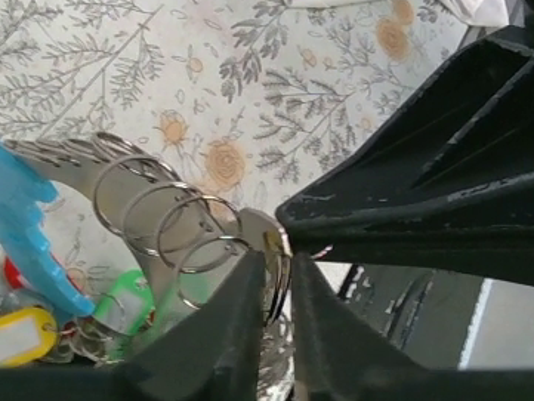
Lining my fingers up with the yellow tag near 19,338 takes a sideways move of 111 mm to the left.
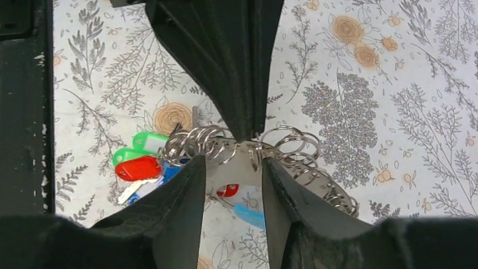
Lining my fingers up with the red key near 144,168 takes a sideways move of 79 mm to the left.
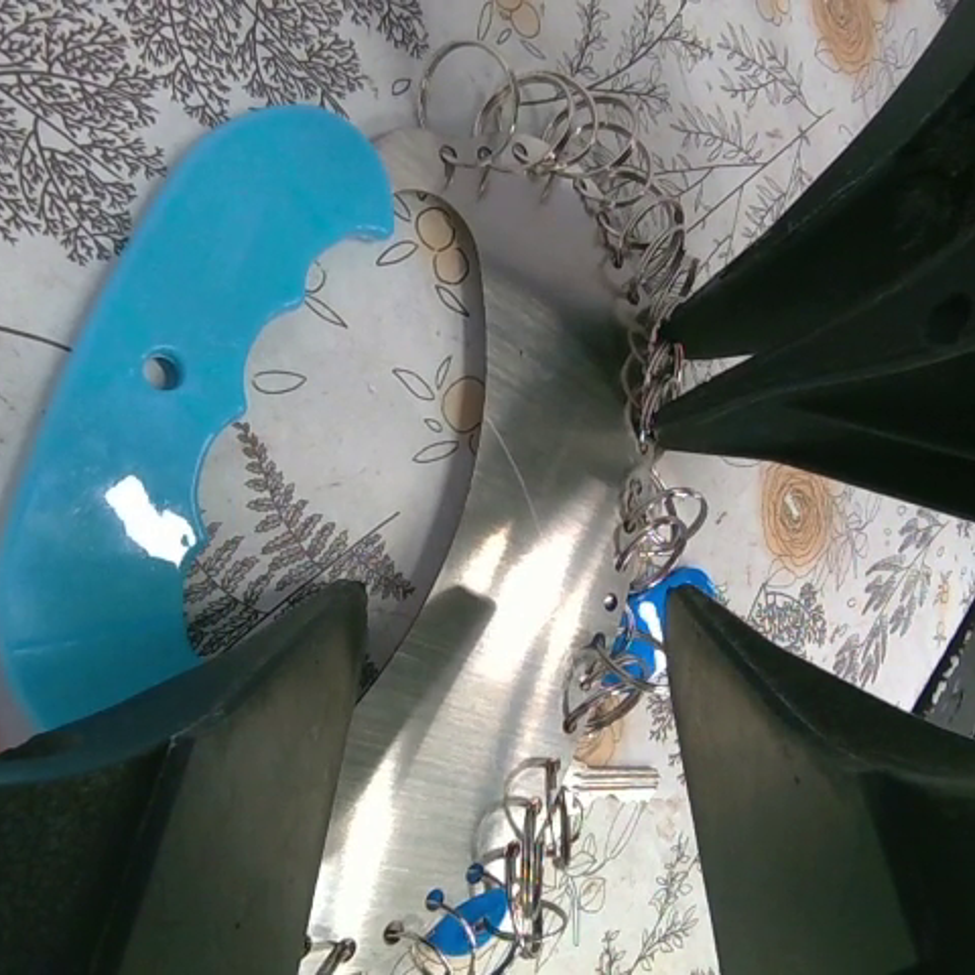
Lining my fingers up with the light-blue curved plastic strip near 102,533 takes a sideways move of 62 mm to the left.
